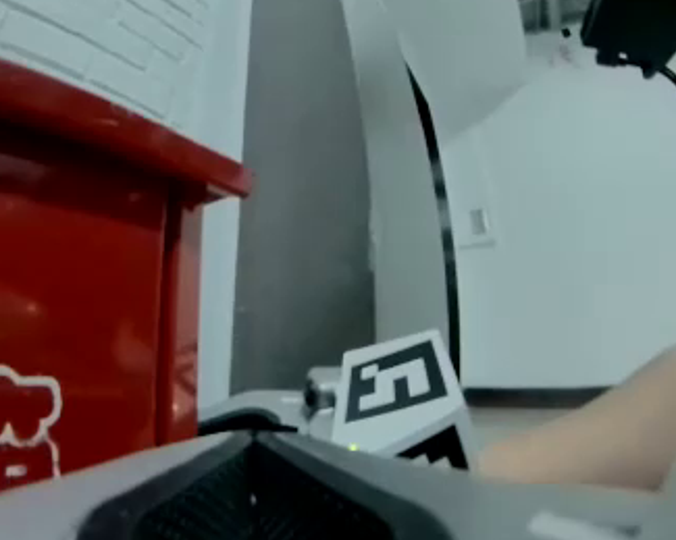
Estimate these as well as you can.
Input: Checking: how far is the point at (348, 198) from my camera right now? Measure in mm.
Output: ~364mm.
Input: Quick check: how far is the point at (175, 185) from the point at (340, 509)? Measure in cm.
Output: ~15.7cm.
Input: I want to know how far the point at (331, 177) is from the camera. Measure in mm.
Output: ~378mm.
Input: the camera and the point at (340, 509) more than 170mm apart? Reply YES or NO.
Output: NO.
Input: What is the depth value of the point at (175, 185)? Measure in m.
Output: ~0.145m.
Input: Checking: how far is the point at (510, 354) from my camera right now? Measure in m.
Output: ~2.435m.
